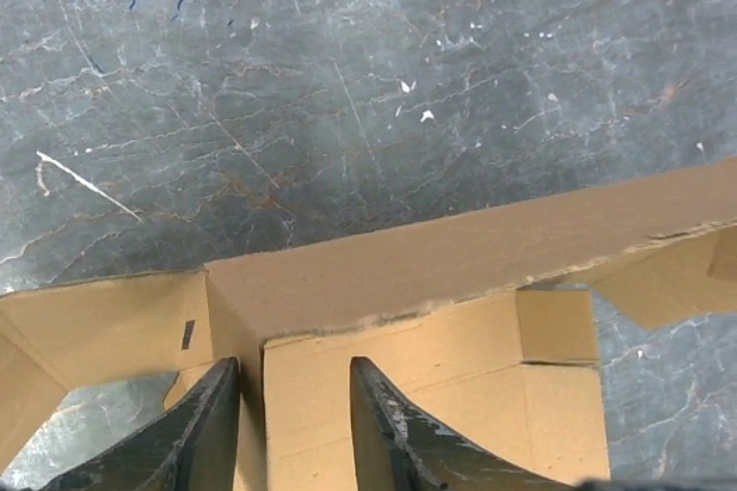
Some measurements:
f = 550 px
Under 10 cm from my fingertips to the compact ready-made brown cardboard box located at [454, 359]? no
